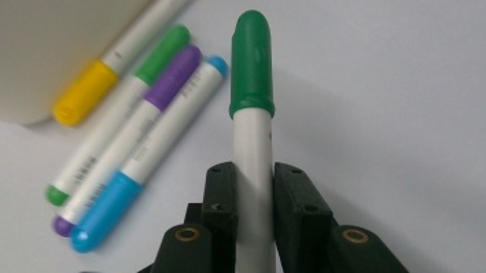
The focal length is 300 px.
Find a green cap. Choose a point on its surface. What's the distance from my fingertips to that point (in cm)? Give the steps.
Where the fingertips would meet: at (247, 182), depth ≈ 11.2 cm
Green cap: at (250, 39), depth ≈ 12.3 cm
Ahead = object depth - fingertip depth = 12.3 - 11.2 = 1.1 cm
Right of the fingertips ≈ 0.2 cm
Down from the fingertips ≈ -5.8 cm
Total distance = sqrt(ahead^2 + right^2 + down^2) = sqrt(1.1^2 + 0.2^2 + (-5.8)^2) = 5.9 cm
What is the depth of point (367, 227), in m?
0.147
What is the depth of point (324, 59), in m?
0.182
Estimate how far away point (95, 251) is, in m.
0.169
